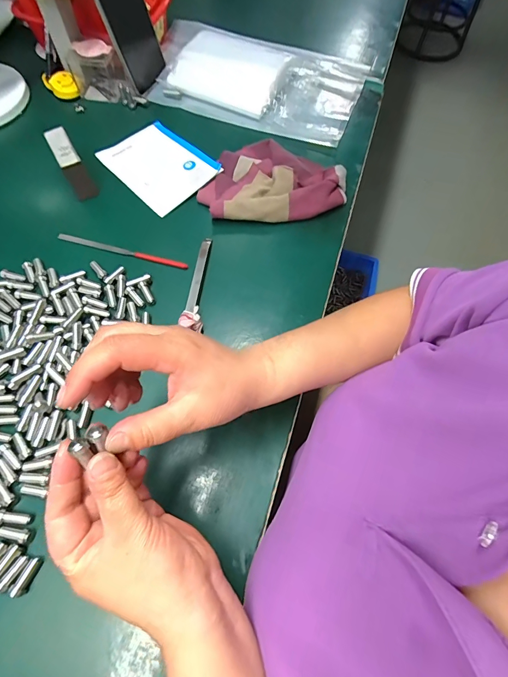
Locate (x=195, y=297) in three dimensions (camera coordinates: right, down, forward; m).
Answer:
(-0.062, -0.044, 0.384)

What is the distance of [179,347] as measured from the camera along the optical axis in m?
0.222

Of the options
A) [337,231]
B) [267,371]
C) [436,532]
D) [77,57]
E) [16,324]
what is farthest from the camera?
[77,57]

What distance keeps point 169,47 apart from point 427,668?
0.808m

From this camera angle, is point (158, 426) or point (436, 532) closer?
point (436, 532)

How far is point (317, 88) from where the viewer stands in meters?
0.556

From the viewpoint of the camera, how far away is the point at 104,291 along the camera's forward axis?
392 millimetres

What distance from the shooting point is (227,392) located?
0.779ft

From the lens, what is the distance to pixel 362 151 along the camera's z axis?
0.495m

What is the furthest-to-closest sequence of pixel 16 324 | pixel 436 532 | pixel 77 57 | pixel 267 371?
pixel 77 57 > pixel 16 324 > pixel 267 371 > pixel 436 532

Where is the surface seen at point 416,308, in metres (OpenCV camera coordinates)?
(0.138, -0.026, 0.308)

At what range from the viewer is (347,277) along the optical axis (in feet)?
4.145

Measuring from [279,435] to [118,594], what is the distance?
0.175m

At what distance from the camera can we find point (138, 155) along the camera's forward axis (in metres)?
0.484

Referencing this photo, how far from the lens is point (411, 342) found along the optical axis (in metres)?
0.303

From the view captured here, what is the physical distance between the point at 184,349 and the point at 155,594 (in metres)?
0.135

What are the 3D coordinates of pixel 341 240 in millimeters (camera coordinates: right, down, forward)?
(104, -117, 434)

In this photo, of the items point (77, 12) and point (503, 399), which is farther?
point (77, 12)

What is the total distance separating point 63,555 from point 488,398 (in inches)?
9.84

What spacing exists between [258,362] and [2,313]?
11.47 inches

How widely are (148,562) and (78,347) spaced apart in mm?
232

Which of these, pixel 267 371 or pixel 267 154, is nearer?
pixel 267 371

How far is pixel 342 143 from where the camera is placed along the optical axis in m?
0.499
